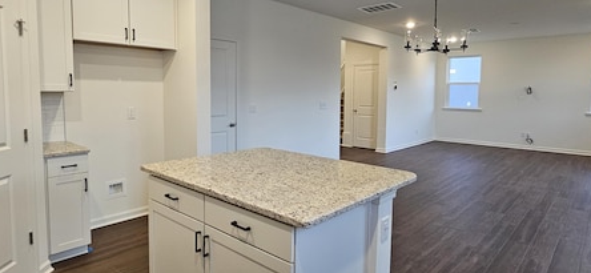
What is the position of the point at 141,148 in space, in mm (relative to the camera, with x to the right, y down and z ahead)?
(-1617, 122, 3825)

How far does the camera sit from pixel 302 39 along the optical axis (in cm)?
558

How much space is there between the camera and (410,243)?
11.2 feet

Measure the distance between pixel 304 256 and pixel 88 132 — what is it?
2.78 meters

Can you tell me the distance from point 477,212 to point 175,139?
3.41 meters

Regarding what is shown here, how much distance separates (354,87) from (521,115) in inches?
149

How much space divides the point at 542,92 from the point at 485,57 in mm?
1421

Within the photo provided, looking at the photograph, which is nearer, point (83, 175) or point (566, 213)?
point (83, 175)

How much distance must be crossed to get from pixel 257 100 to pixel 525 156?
19.5ft

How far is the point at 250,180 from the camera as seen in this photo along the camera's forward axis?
193 centimetres

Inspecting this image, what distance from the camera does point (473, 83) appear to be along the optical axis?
932 centimetres

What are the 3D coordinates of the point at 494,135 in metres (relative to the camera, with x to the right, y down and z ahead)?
(4.72, -0.05, 9.06)

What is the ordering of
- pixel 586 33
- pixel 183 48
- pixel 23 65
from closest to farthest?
pixel 23 65, pixel 183 48, pixel 586 33

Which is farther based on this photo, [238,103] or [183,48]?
[238,103]

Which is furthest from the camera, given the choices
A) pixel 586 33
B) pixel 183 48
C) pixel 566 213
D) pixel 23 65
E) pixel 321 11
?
pixel 586 33

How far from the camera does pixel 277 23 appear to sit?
5135mm

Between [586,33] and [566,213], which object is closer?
[566,213]

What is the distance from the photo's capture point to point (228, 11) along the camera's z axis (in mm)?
4461

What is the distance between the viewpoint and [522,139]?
873cm

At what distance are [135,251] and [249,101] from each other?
2.37 metres

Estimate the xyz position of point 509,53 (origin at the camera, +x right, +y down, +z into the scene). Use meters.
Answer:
(4.86, -1.90, 8.63)

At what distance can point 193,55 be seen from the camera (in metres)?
3.49

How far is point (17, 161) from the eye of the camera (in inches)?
91.3
